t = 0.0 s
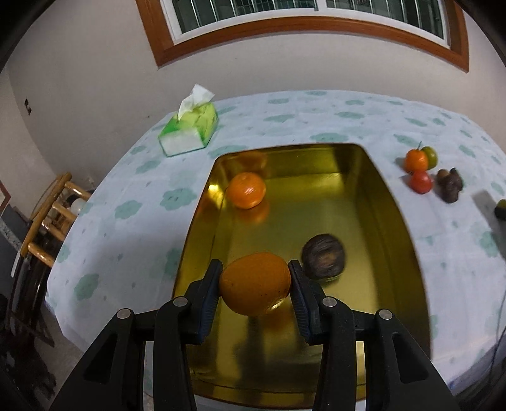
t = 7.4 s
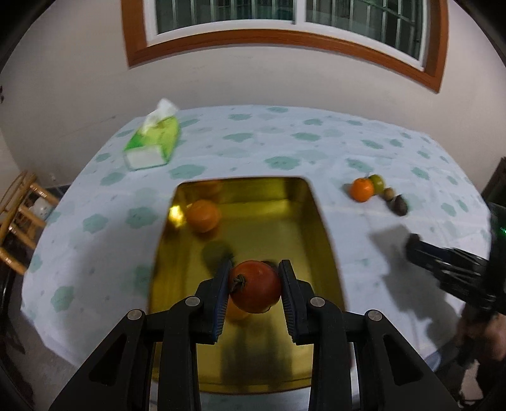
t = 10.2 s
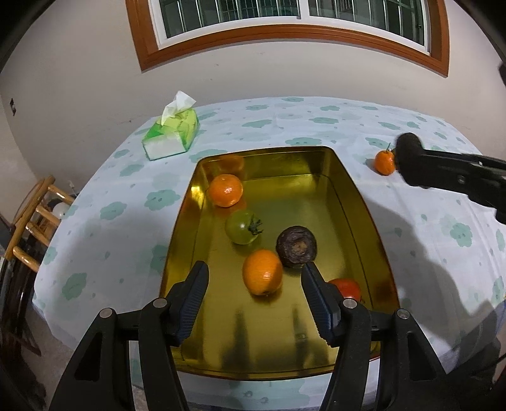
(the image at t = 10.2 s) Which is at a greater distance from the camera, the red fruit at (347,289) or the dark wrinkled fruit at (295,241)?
The dark wrinkled fruit.

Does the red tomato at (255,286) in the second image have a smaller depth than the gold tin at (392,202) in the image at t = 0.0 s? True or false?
True.

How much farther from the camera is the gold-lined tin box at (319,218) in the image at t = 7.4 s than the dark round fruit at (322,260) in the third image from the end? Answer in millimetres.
66 millimeters.

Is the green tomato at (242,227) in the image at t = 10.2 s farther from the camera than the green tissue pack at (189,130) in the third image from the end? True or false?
False.

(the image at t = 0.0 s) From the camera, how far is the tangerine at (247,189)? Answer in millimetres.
About 208 millimeters.

